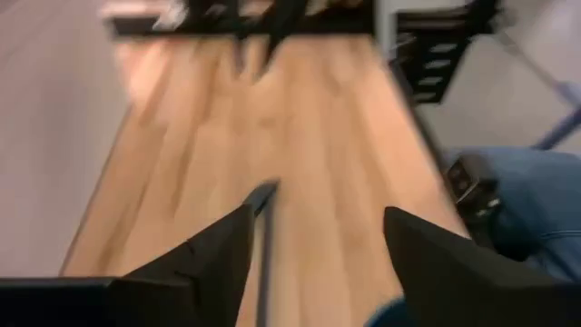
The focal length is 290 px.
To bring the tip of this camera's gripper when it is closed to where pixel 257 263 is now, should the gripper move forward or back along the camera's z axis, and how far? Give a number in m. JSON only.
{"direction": "forward", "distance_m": 0.184}

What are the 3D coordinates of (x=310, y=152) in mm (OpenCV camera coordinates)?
(23, -19, 396)

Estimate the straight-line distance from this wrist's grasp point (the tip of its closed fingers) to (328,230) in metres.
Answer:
0.219

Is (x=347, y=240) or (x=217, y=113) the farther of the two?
(x=217, y=113)

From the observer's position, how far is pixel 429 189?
0.360 meters

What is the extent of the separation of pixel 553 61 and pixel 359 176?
2.656 meters

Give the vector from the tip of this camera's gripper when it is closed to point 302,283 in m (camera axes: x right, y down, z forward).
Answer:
(-0.001, 0.094, 0.172)

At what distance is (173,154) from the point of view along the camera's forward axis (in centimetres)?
38.8

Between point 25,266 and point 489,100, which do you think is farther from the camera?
point 489,100

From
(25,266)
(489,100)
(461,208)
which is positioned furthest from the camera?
(489,100)

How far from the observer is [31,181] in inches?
9.63

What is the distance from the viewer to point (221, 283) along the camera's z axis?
0.072 m

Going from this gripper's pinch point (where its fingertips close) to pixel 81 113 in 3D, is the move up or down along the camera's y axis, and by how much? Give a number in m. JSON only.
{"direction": "up", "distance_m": 0.076}

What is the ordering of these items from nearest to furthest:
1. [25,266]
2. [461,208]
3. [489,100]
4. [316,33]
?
[25,266], [461,208], [316,33], [489,100]

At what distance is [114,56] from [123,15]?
0.325 meters

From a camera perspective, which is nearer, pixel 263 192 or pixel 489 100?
pixel 263 192

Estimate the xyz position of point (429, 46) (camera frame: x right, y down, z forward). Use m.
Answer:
(0.301, -0.263, 0.642)

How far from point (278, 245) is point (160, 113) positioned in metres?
0.281

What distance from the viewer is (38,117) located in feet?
0.833

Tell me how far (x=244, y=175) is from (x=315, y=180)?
8.8cm

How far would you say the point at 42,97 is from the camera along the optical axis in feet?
0.846

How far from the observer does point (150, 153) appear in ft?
1.278

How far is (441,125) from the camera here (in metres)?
1.644

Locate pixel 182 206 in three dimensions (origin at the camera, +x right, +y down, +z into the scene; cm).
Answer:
(-12.7, 4.6, 33.6)

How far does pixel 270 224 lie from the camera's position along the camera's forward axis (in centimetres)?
32.2

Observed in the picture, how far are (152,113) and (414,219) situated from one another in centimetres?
44.1

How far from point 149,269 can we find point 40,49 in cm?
30.2
